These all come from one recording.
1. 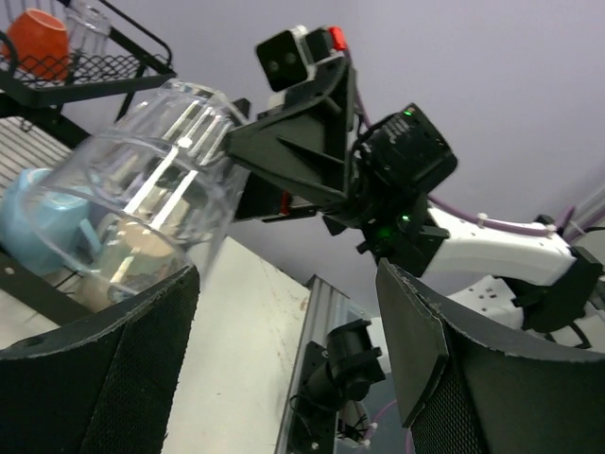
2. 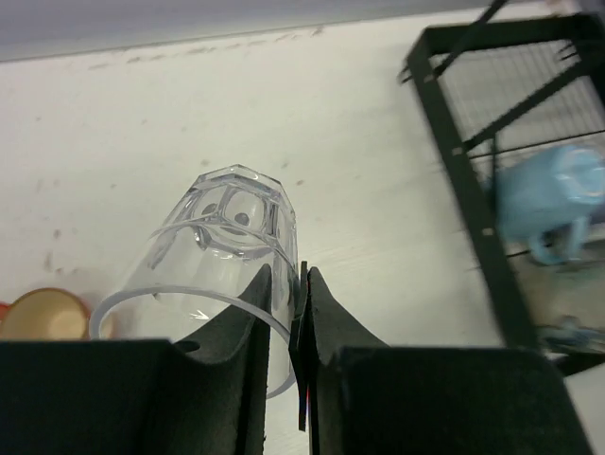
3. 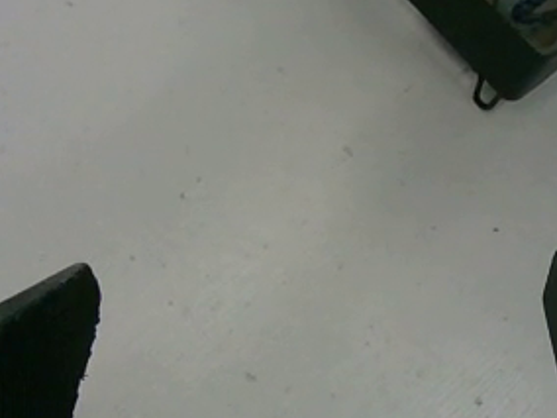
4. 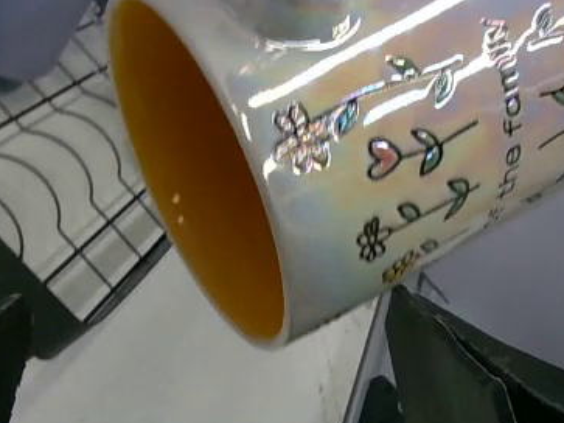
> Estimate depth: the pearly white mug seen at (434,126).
approx. 11.3 cm
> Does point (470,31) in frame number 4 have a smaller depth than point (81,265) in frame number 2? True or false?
true
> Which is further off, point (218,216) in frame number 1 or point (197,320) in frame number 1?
point (197,320) in frame number 1
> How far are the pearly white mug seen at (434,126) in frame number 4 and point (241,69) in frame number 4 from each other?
approx. 3.8 cm
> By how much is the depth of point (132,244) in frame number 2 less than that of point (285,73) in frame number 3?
9.3 cm
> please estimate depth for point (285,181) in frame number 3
approx. 44.2 cm
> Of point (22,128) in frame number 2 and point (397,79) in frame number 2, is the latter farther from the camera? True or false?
true
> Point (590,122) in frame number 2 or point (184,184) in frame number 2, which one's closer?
point (184,184) in frame number 2
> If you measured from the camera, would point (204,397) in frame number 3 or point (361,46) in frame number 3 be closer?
point (204,397) in frame number 3
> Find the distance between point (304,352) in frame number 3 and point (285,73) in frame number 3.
approx. 16.9 cm
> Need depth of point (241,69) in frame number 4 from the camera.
approx. 10.0 cm
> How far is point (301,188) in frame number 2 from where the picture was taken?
approx. 42.3 cm
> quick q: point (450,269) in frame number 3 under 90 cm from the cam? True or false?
true
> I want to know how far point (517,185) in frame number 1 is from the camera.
approx. 68.8 cm
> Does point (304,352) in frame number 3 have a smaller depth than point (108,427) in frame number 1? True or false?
false
